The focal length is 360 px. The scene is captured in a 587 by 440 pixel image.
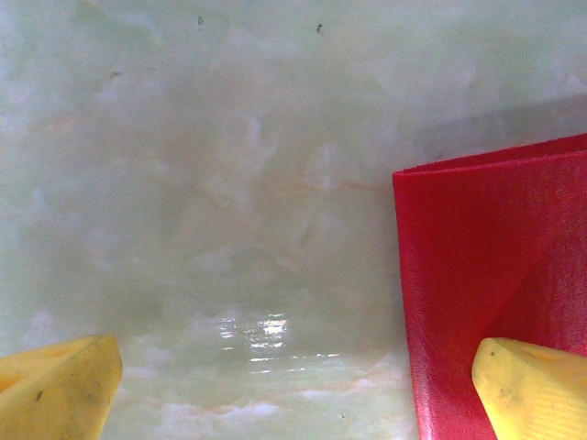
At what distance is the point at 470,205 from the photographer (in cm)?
8.1

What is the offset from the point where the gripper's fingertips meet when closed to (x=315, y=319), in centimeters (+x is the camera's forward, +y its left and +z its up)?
(0.7, -0.5, 0.2)

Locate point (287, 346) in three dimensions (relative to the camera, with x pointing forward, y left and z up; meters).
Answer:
(0.104, 0.002, -0.036)

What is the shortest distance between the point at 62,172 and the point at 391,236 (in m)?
0.088

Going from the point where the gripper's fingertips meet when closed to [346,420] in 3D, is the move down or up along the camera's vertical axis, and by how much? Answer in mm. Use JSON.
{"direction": "down", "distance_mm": 31}

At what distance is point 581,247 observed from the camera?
81mm

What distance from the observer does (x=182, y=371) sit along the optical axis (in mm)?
105

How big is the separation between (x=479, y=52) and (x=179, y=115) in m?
0.076

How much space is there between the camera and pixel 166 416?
0.108m

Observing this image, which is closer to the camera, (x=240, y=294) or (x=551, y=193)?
(x=551, y=193)

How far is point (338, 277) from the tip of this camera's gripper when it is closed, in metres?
0.018

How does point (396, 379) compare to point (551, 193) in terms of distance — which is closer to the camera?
point (551, 193)

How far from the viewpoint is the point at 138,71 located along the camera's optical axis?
0.288ft

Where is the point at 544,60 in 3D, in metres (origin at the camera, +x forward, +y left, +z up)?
(0.088, -0.062, 0.039)

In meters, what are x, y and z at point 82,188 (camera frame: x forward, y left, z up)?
(0.094, 0.055, 0.008)

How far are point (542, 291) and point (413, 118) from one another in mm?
51

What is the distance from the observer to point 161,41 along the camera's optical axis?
8.6 centimetres

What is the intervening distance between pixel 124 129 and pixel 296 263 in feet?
0.185

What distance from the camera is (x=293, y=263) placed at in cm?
9.8

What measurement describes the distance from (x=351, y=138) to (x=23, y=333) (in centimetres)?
10.7

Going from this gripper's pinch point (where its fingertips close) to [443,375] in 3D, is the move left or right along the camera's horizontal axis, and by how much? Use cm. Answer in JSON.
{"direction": "right", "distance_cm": 3.8}

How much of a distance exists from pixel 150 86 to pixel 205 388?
0.280ft

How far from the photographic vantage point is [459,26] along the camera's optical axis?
8.6cm

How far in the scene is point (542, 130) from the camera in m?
0.092
